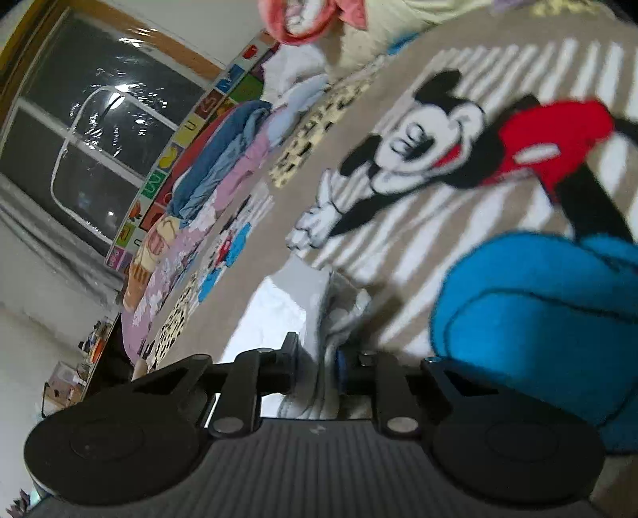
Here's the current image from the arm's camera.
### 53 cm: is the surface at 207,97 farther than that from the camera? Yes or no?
Yes.

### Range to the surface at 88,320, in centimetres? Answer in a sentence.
The surface at 88,320 has a depth from the camera of 166 cm.

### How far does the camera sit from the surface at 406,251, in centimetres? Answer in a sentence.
The camera is separated from the surface at 406,251 by 16 cm.

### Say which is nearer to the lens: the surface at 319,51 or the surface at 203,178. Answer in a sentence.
Looking at the surface at 319,51 and the surface at 203,178, the camera sits closer to the surface at 319,51.

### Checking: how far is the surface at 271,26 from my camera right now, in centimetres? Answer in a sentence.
The estimated depth of the surface at 271,26 from the camera is 49 cm.

